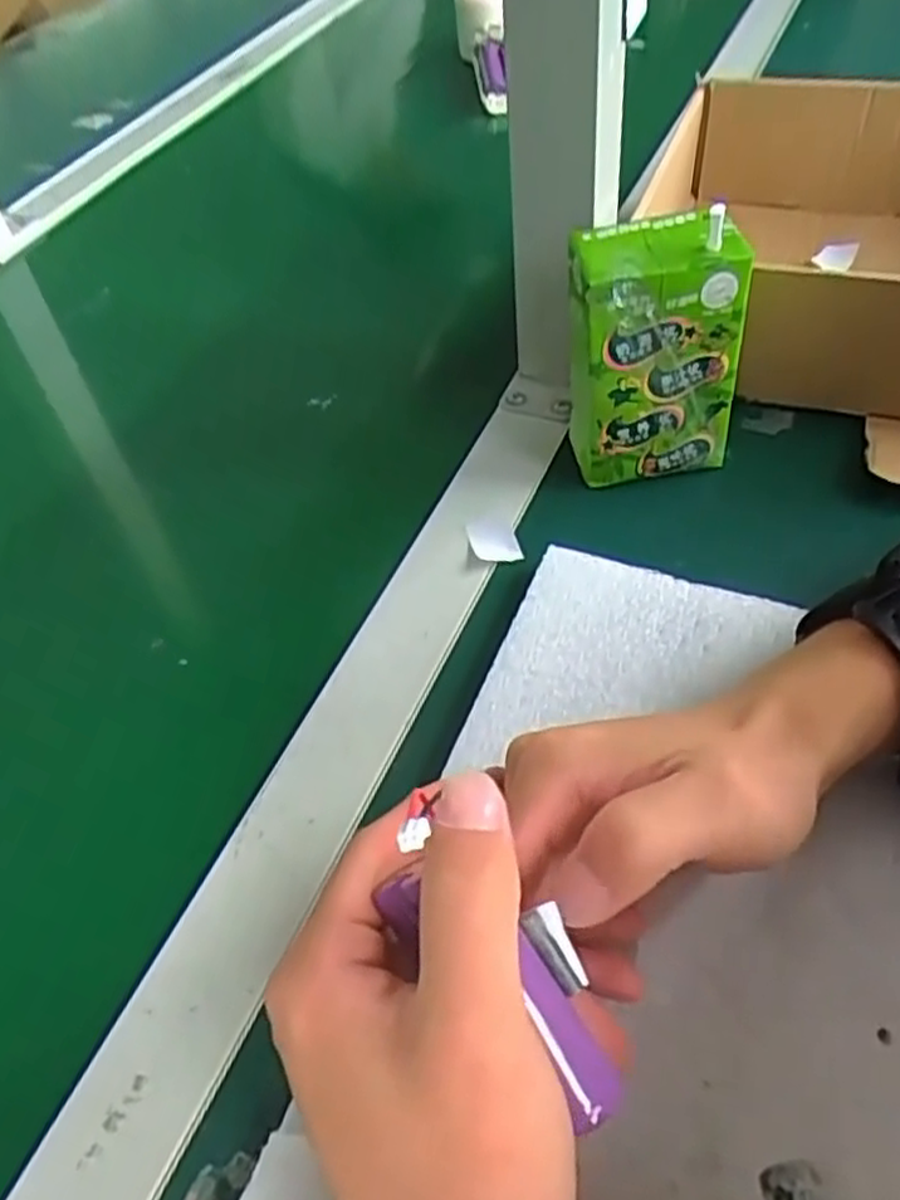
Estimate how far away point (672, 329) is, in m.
0.354
